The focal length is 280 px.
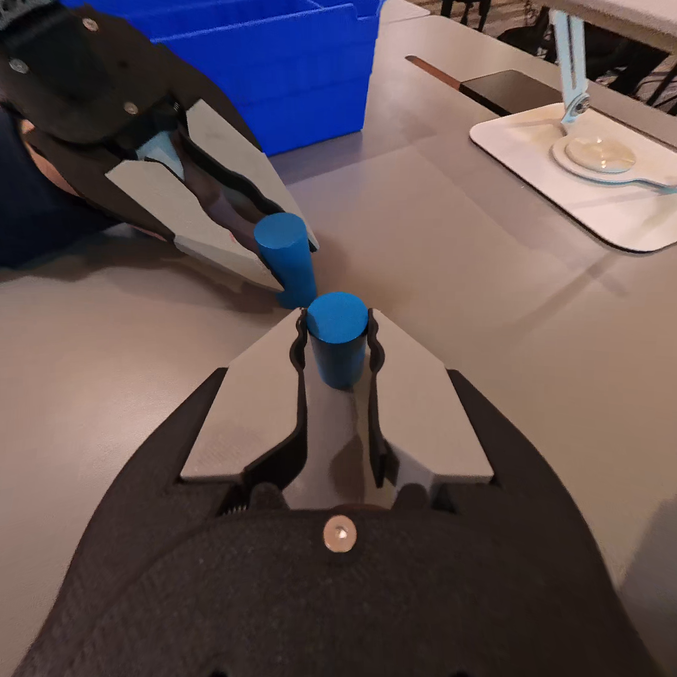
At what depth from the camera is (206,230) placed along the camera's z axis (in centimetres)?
15.7

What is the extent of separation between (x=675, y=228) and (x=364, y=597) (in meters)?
0.367

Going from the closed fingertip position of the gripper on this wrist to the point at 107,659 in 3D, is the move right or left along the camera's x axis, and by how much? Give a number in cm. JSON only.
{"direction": "left", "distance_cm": 3.0}

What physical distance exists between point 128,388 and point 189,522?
0.540 ft

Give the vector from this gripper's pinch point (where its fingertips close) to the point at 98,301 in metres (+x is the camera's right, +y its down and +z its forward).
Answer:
(-0.182, -0.014, 0.064)

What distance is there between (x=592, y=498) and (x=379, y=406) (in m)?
0.151

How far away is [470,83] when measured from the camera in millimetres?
397

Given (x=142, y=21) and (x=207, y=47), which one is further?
(x=142, y=21)

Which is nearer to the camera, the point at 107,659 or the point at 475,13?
the point at 107,659

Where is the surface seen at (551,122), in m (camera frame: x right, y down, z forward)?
(0.248, -0.252, 0.331)

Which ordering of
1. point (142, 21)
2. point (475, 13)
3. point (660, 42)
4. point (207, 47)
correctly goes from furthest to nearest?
point (475, 13), point (142, 21), point (207, 47), point (660, 42)

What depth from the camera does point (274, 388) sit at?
3.37 inches

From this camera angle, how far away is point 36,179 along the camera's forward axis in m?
0.201

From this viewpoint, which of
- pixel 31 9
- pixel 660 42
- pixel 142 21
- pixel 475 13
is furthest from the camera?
pixel 475 13

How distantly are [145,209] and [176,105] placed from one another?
0.067 metres

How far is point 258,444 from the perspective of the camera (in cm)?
6.9

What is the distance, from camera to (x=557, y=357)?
187 mm

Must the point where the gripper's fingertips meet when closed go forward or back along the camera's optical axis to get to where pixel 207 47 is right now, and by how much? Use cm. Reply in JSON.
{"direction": "forward", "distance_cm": 6.3}

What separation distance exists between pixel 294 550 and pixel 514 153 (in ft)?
1.291

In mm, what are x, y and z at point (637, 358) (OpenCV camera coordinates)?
(195, 13, 185)

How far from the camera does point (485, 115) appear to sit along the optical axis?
1.151ft

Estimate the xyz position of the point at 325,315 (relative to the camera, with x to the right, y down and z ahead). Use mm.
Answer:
(-6, -11, 134)

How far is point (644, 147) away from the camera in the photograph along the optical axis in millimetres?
300

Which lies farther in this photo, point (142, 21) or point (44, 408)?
point (142, 21)

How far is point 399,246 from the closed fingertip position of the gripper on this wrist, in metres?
0.120

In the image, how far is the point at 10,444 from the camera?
0.541 feet

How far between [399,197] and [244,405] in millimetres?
262
